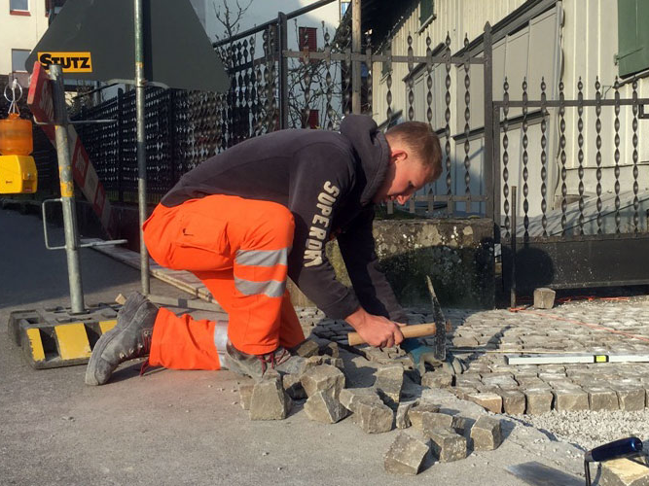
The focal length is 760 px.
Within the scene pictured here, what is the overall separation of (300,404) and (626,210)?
5.81 meters

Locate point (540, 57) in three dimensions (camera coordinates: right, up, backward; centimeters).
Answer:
(320, 275, -1126)

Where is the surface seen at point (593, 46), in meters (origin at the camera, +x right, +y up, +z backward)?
(3.44, 2.53, -9.73)

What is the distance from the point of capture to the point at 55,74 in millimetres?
4695

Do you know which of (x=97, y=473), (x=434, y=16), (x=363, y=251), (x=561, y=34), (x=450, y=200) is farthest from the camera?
(x=434, y=16)

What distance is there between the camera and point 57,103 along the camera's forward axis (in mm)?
4608

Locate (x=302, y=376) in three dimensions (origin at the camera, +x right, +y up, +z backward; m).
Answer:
(-0.11, -0.63, -3.61)

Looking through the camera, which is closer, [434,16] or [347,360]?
[347,360]

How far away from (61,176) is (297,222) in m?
1.88

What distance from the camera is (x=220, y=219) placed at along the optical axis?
3803 mm

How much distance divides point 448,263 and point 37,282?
3.86m

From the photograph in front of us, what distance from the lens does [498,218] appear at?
6637mm

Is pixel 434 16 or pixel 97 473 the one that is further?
pixel 434 16

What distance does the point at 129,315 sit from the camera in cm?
417

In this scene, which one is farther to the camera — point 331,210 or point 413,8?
point 413,8

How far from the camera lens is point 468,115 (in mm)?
6541

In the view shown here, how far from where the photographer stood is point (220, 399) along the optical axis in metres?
3.66

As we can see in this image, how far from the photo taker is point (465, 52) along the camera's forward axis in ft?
21.9

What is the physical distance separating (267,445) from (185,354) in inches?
46.1

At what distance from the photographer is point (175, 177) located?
8.81 m

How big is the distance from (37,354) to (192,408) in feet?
3.93

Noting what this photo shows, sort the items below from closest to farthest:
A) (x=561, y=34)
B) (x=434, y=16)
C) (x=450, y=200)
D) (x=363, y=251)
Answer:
(x=363, y=251) → (x=450, y=200) → (x=561, y=34) → (x=434, y=16)

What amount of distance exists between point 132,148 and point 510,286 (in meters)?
5.66
